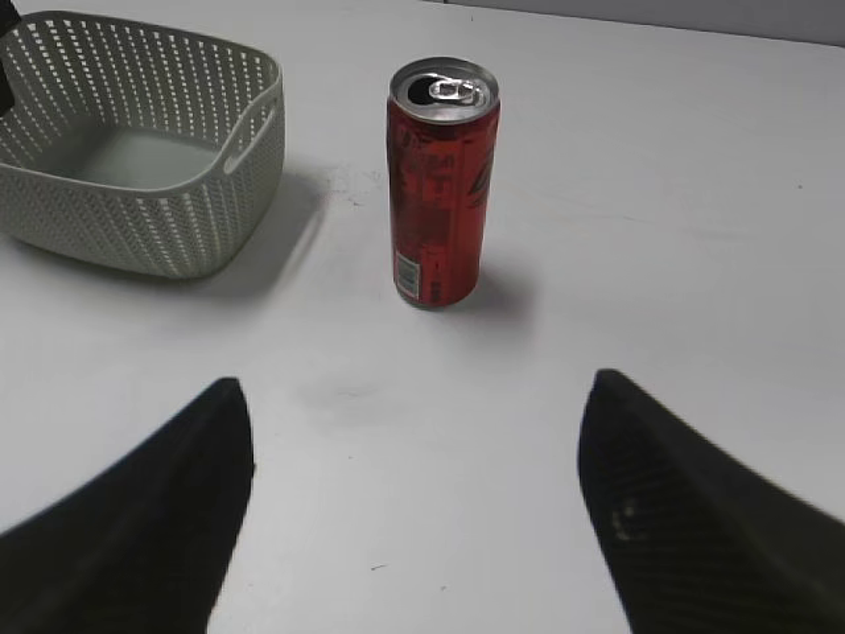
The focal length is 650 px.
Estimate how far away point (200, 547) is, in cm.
9.4
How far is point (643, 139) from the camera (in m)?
0.505
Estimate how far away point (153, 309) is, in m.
0.393
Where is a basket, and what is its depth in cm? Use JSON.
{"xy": [139, 147], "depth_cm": 48.8}
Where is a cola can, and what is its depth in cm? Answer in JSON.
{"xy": [442, 182], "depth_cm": 31.6}
